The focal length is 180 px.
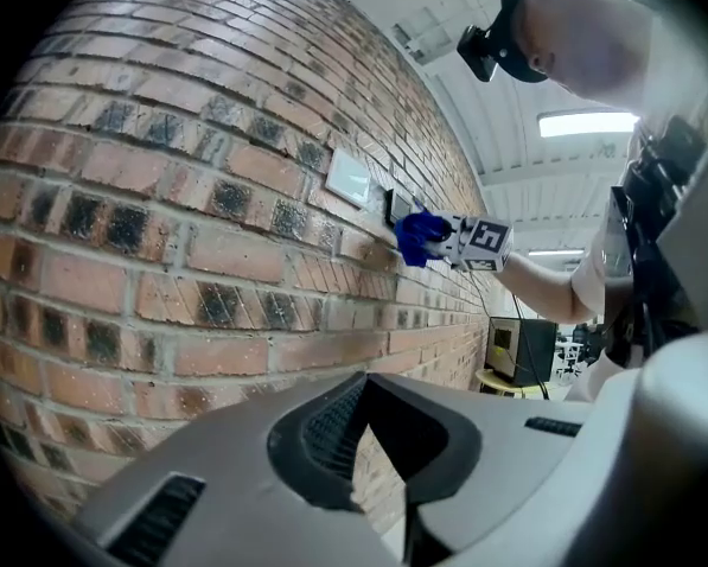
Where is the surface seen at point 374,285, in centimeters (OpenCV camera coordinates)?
(4.0, 0.4, 35.4)

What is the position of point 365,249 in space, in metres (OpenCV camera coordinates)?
(0.022, -0.065, 0.337)

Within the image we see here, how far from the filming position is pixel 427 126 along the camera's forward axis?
600mm

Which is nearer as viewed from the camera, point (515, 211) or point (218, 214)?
point (218, 214)

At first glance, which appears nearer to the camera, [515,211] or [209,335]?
[209,335]

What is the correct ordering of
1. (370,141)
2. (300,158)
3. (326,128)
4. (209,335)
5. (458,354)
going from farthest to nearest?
(458,354) → (370,141) → (326,128) → (300,158) → (209,335)

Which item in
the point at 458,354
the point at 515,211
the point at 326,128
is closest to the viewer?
the point at 326,128

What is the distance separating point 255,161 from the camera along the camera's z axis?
194mm

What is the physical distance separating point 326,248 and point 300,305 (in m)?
0.096

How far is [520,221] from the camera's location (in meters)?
2.479

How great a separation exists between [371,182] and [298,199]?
0.609ft

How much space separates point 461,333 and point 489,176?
221.2 centimetres

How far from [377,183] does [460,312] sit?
77.2cm

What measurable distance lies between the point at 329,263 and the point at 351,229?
3.17 inches

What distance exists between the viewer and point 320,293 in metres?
0.270

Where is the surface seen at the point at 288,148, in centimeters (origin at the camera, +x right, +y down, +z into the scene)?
(-9.8, -20.1, 22.3)

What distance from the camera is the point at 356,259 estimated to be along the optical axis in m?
0.319

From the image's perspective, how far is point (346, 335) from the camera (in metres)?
0.305

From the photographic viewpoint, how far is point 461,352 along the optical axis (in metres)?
0.890

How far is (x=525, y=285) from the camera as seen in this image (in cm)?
26.6

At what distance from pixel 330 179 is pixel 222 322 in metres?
0.255

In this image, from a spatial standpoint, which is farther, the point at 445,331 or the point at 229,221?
the point at 445,331

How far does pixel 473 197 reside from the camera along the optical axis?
120.5cm
